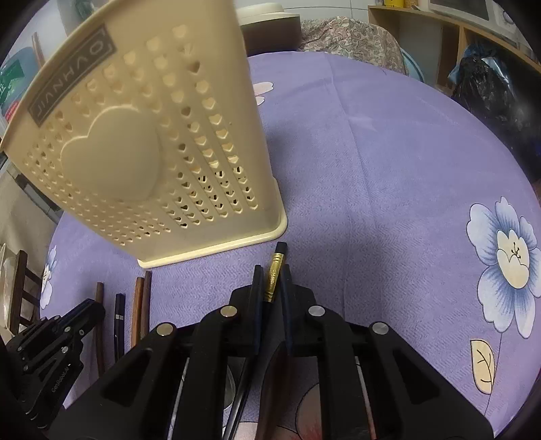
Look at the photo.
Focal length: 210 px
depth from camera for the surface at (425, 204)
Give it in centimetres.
13.7 cm.
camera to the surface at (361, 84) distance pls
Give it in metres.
0.259 m.
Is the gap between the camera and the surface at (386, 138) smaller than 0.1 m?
No.
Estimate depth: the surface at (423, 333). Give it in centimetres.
9.0 cm.
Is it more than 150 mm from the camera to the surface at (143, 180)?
No.
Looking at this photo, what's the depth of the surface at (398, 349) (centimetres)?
5.0 cm.
